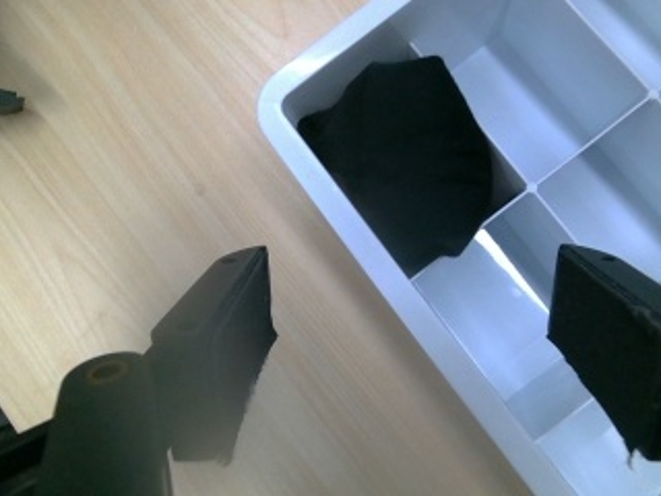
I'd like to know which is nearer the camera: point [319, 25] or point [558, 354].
Point [319, 25] and point [558, 354] differ in depth, and the closer of them is point [558, 354].
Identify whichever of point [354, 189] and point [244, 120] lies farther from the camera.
Of the pair point [354, 189] and point [244, 120], the one farther out is point [244, 120].
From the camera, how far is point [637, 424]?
The camera sees point [637, 424] at a depth of 69 millimetres.
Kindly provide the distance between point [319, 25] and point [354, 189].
The 3D distance between point [319, 25] and point [354, 189] comes to 115 millimetres.
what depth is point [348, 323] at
Relative to the camera, point [348, 323] sits at a depth of 223 millimetres.
